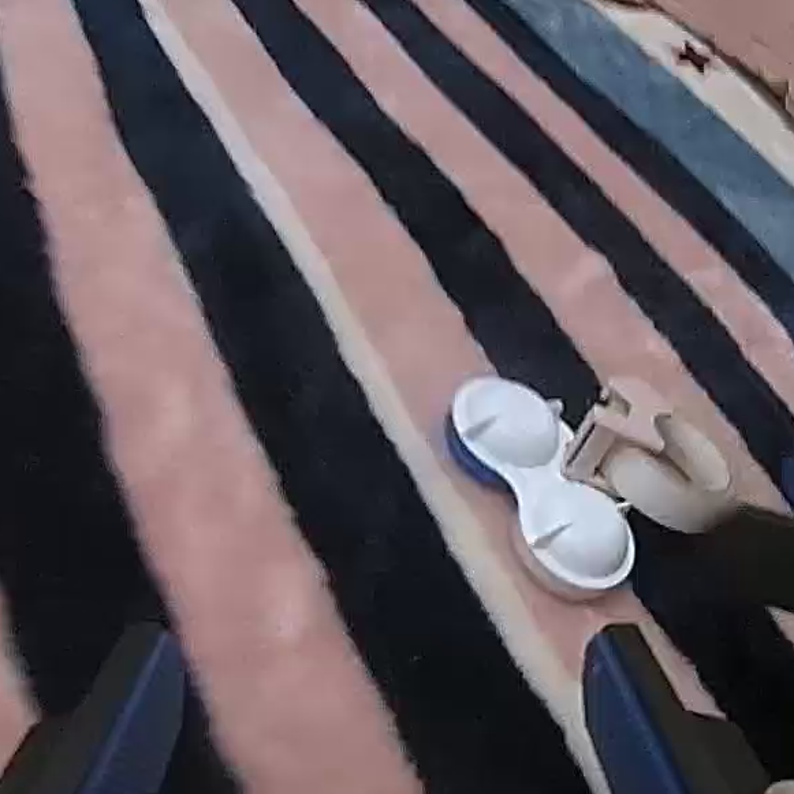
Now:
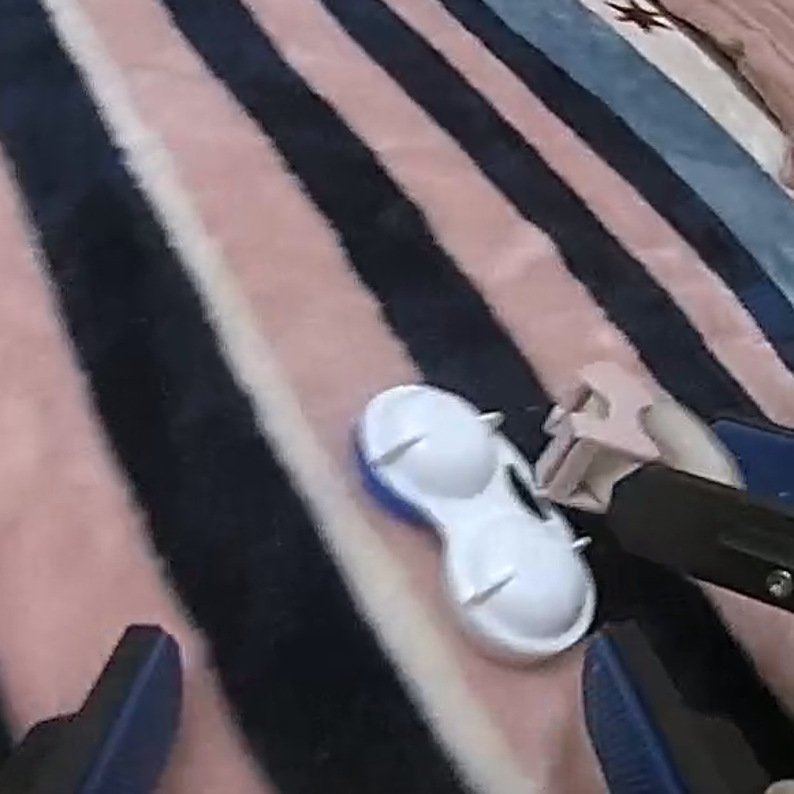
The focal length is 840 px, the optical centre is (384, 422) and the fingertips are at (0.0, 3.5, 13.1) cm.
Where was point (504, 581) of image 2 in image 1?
[563, 529]
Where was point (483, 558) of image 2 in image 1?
[545, 513]
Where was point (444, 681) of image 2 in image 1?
[515, 611]
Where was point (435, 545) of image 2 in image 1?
[508, 503]
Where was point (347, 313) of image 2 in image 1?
[436, 321]
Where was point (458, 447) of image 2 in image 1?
[529, 425]
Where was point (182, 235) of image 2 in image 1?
[300, 257]
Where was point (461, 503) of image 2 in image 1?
[530, 470]
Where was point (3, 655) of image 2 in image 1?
[170, 575]
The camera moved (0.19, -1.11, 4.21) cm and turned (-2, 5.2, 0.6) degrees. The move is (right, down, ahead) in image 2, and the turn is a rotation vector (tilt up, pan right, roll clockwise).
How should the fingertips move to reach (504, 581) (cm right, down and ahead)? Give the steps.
In image 1: (563, 529)
Lens distortion: small
Without the rotation = (563, 529) rotated by (2, -5.2, -0.6) degrees = (485, 496)
Parallax in y = 496 − 581 = -85 px
Pixels from centre = 496 − 422 = 74 px
Depth = (focal length × move down − pixels from centre × move ahead) / parallax = (840 × (-1.11) − 74 × 4.21) / (-85) = (-932.4 − 311.54) / (-85) = -1243.94 / (-85) = 14.6 cm
Right of the camera = (x − centre x) × depth / focal length = (504 − 384) × 14.6 / 840 = 2.1 cm
Down from the camera = (y − centre y) × depth / focal length = (581 − 422) × 14.6 / 840 = 2.8 cm
Offset = (right, down, depth) − fingertips = (2.1, 2.8, 14.6) − (0.0, 3.5, 13.1) = (2.1, -0.7, 1.5) cm
Between the fingers? no
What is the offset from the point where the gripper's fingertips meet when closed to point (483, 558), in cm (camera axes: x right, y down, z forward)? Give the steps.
In image 1: (545, 513)
Lens distortion: small
Without the rotation = (545, 513) rotated by (2, -5.2, -0.6) degrees = (467, 481)
Parallax in y = 481 − 558 = -77 px
Pixels from centre = 481 − 422 = 59 px
Depth = (focal length × move down − pixels from centre × move ahead) / parallax = (840 × (-1.11) − 59 × 4.21) / (-77) = (-932.4 − 248.39) / (-77) = -1180.79 / (-77) = 15.3 cm
Right of the camera = (x − centre x) × depth / focal length = (483 − 384) × 15.3 / 840 = 1.8 cm
Down from the camera = (y − centre y) × depth / focal length = (558 − 422) × 15.3 / 840 = 2.5 cm
Offset = (right, down, depth) − fingertips = (1.8, 2.5, 15.3) − (0.0, 3.5, 13.1) = (1.8, -1.0, 2.2) cm
Between the fingers? no
